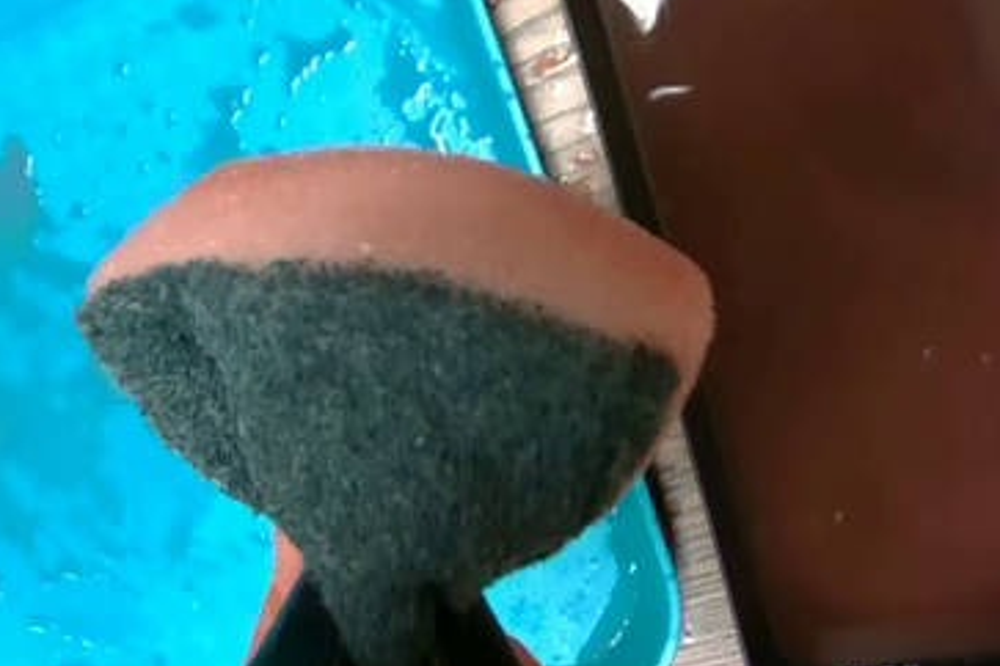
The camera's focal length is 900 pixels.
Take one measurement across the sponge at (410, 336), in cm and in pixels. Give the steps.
Physical span ≈ 4.1 cm
Endpoints: (230, 493), (575, 193)
Span in pixels = √((575 − 230)² + (493 − 193)²) = 457 px
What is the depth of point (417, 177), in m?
0.077
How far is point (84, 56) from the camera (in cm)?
31.9
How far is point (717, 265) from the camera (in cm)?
26.9
